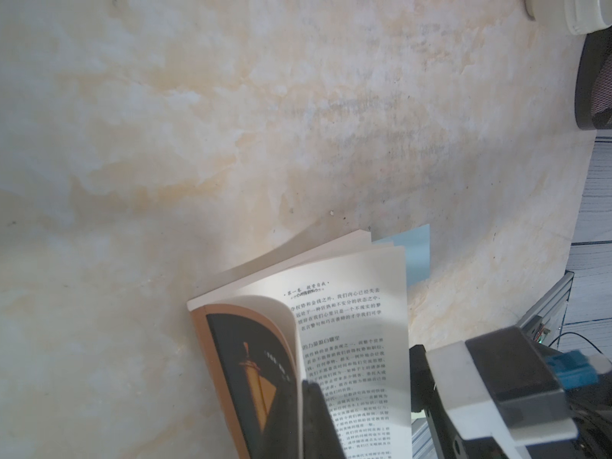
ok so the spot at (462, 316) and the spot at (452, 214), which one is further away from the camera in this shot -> The spot at (462, 316).
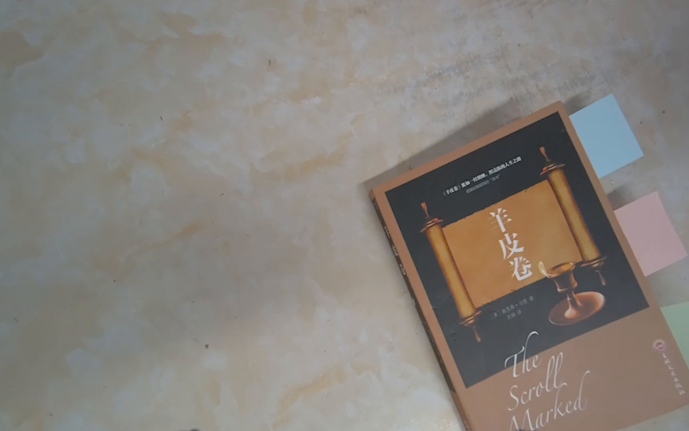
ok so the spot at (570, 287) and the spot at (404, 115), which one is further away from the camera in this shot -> The spot at (404, 115).
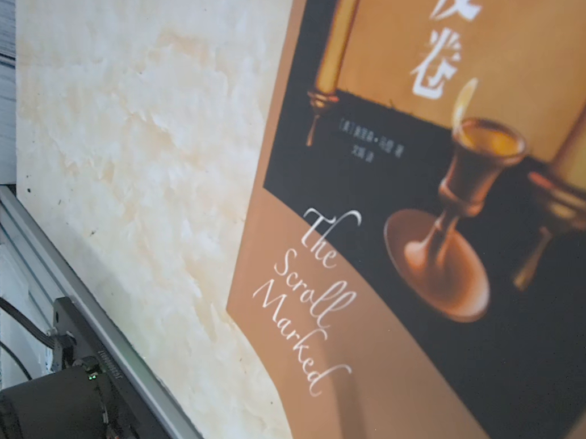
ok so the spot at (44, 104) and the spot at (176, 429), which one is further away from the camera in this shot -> The spot at (44, 104).
